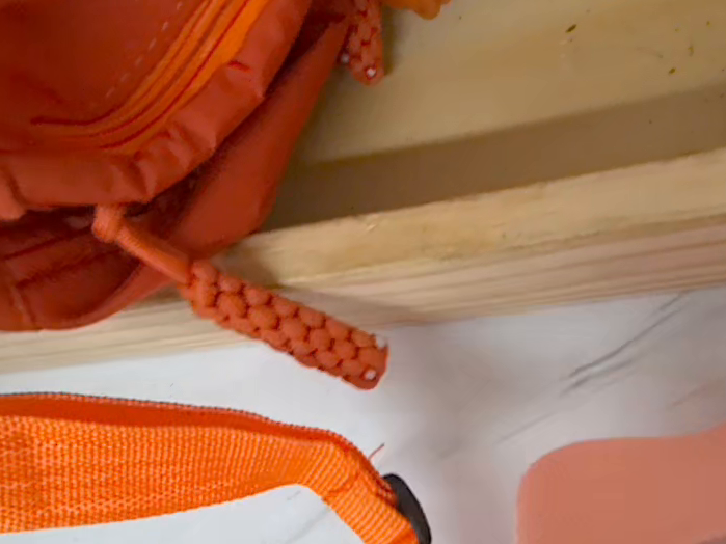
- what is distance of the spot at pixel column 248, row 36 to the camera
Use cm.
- Seen from the camera, the spot at pixel column 248, row 36 lies at a depth of 17.6 cm.
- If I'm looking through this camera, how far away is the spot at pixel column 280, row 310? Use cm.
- Seen from the camera, the spot at pixel column 280, row 310 lies at a depth of 18.2 cm.
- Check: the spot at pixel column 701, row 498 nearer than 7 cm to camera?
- No
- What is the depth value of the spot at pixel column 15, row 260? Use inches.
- The camera is separated from the spot at pixel column 15, row 260 by 6.4 in.
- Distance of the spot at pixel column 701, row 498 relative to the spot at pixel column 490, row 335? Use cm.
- Between the spot at pixel column 490, row 335 and the spot at pixel column 701, row 498, the distance is 9.2 cm.
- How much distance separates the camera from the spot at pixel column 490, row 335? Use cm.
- The estimated depth of the spot at pixel column 490, row 335 from the camera is 21.6 cm.
